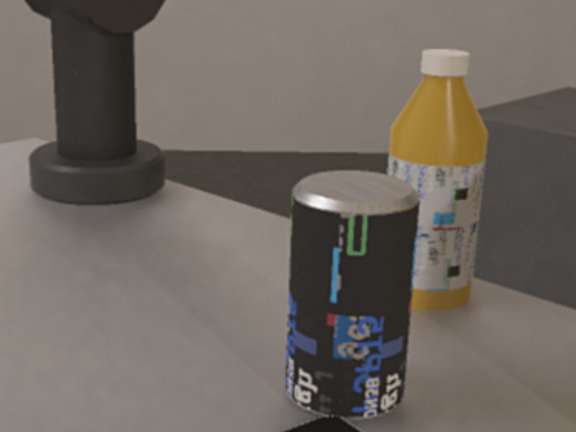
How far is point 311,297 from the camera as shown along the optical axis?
0.471 metres

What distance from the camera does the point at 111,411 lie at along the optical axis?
0.490 metres

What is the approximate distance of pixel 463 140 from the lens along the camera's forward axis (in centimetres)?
59.5

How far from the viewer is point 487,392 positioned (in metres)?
0.525

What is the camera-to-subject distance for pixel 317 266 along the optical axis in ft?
1.521
